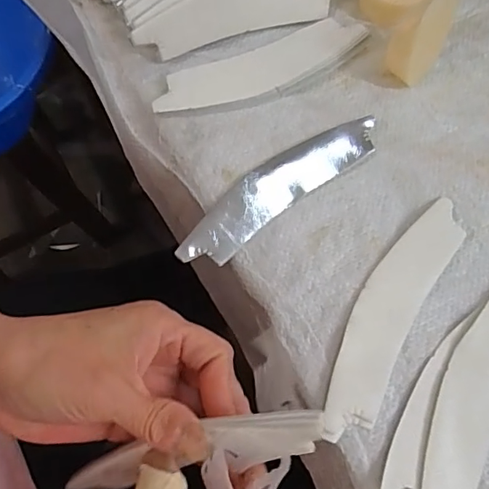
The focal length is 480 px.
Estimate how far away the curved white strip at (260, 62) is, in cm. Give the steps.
Opposite edges: (152, 108), (368, 31)
True size ≈ 16.2 cm
Apparent size = √((368 − 152)² + (108 − 31)²) = 229 px
Distance = focal length × true size ÷ apparent size = 480 × 16.2 ÷ 229 = 34.0 cm
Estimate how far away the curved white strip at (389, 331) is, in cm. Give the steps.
Opposite edges: (446, 197), (325, 440)
True size ≈ 16.2 cm
Apparent size = √((446 − 325)² + (440 − 197)²) = 271 px
Distance = focal length × true size ÷ apparent size = 480 × 16.2 ÷ 271 = 28.7 cm
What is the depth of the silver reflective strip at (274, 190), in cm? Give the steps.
Opposite edges: (180, 260), (370, 116)
True size ≈ 15.6 cm
Apparent size = √((370 − 180)² + (260 − 116)²) = 238 px
Distance = focal length × true size ÷ apparent size = 480 × 15.6 ÷ 238 = 31.5 cm
